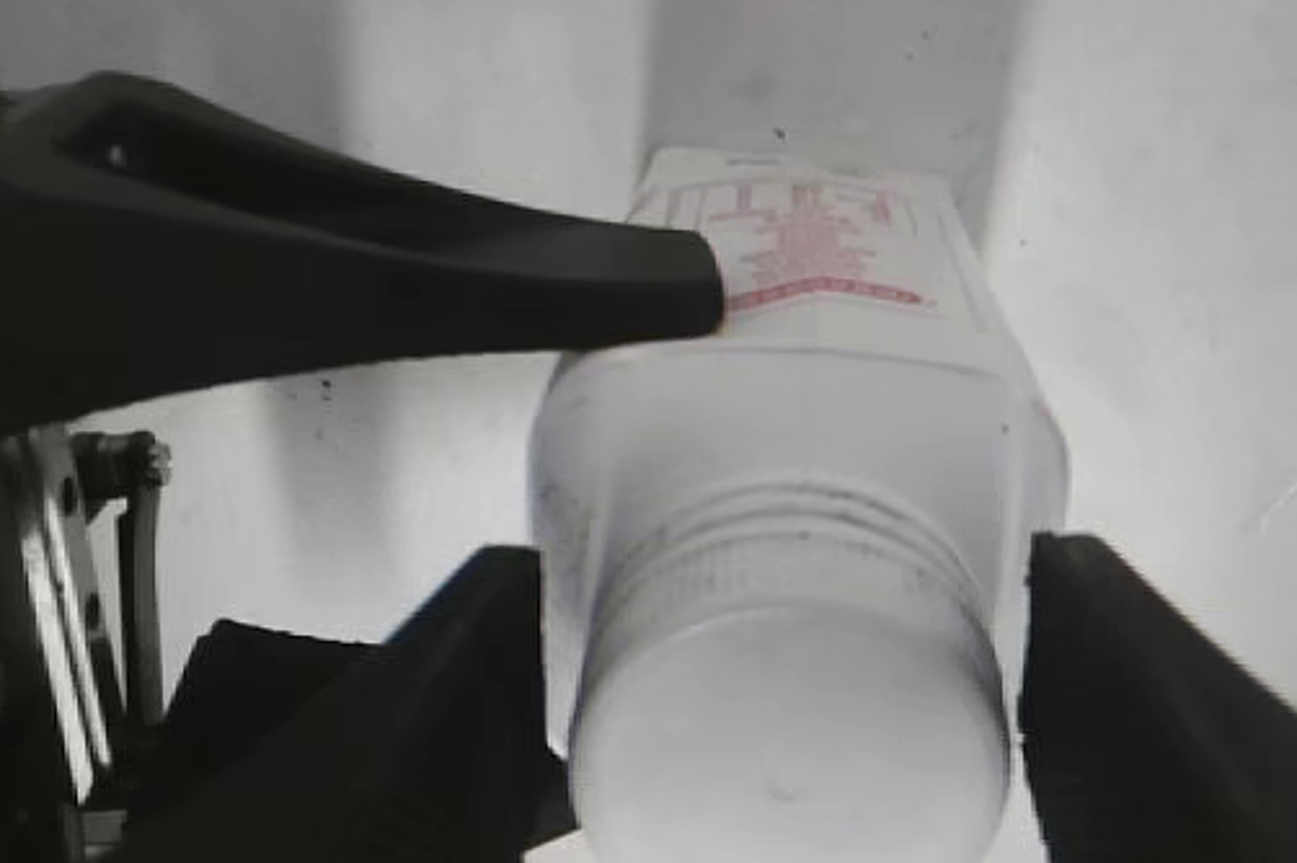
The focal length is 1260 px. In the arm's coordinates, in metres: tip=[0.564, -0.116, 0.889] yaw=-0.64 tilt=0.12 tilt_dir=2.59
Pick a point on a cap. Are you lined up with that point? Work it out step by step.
Cap: pixel (789, 766)
Spot straight below the gripper: (787, 635)
Gap right in the image ≈ 0.002 m
Gap up in the image ≈ -0.001 m
Image right, in the arm's axes = (cos(yaw), sin(yaw)) = (cos(-0.64), sin(-0.64)) = (0.802, -0.597)
Image up, in the arm's axes = (-sin(yaw), cos(yaw)) = (0.597, 0.802)
Move = gap right · image right + gap up · image up = 0.002 · (0.802, -0.597) + (-0.001) · (0.597, 0.802) = (0.001, -0.002) m
Goal = tip + move = (0.564, -0.116) + (0.001, -0.002) = (0.565, -0.118) m
Length of the move = √(0.001² + (-0.002)²) = 0.002 m
Lined up (within 0.02 m)? 0.002 < 0.02, so yes
